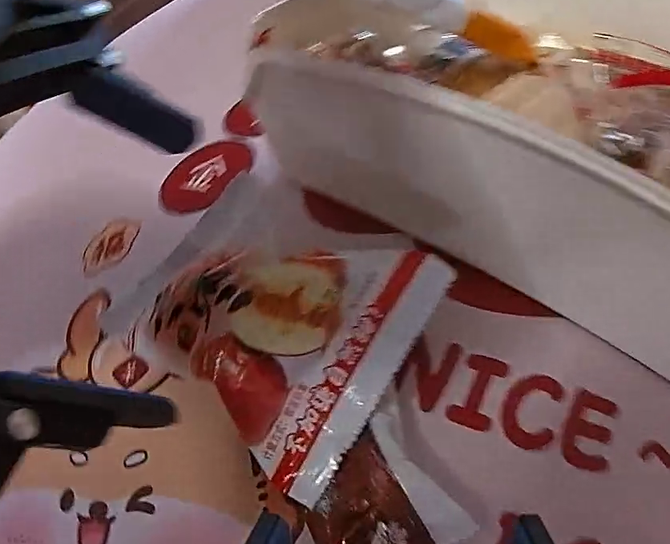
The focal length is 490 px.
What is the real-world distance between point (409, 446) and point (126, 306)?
0.14 meters

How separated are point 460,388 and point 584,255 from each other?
0.224 ft

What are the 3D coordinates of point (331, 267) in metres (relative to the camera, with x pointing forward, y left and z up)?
(0.163, 0.001, 0.002)

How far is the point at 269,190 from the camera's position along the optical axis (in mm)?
259

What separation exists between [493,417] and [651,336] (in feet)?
0.23

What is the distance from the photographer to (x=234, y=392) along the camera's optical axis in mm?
153

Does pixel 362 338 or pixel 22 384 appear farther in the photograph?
pixel 362 338

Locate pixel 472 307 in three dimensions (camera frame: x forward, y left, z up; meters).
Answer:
(0.198, -0.057, -0.014)

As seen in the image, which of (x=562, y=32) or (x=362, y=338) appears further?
(x=562, y=32)

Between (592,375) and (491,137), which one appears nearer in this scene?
(491,137)

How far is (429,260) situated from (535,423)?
0.235 ft

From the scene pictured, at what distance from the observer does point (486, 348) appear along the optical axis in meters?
0.18

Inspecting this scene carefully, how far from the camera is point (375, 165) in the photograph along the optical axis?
198 millimetres

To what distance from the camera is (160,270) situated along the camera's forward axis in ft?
0.66

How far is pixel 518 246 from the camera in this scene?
0.573ft

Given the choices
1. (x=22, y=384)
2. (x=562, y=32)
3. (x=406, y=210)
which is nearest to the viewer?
(x=22, y=384)

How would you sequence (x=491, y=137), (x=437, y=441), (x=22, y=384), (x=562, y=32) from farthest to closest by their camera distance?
(x=562, y=32) → (x=437, y=441) → (x=491, y=137) → (x=22, y=384)

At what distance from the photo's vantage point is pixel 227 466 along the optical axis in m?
0.17

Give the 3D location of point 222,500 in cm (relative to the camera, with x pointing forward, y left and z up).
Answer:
(16.4, 4.4, -8.2)

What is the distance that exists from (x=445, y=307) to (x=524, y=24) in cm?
26.2

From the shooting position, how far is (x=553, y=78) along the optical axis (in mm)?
214

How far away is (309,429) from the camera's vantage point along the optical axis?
0.15 meters

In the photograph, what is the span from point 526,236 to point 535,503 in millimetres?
96
